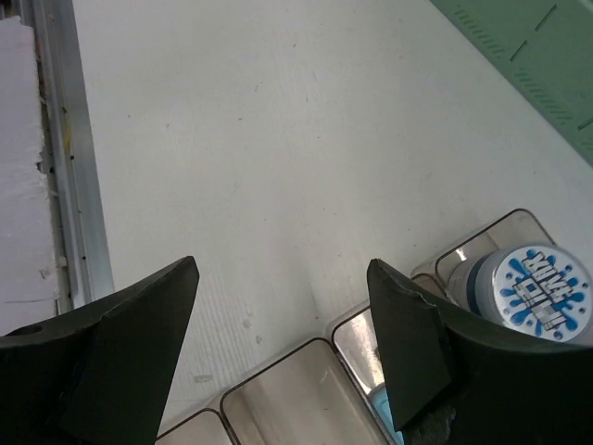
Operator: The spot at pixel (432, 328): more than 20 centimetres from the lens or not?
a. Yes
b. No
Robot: b
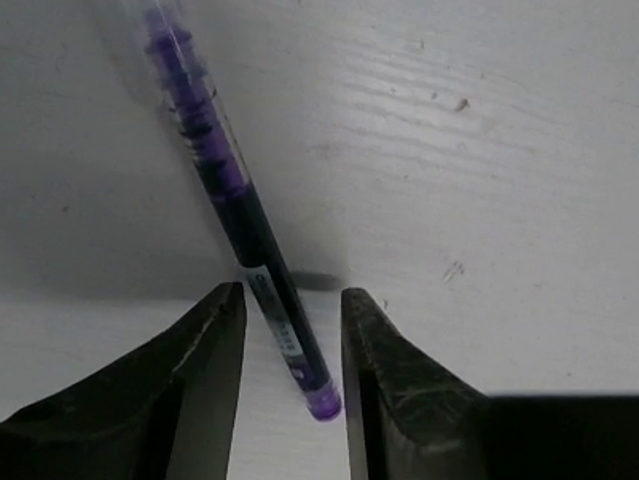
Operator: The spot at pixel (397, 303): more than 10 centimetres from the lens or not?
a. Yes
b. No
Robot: a
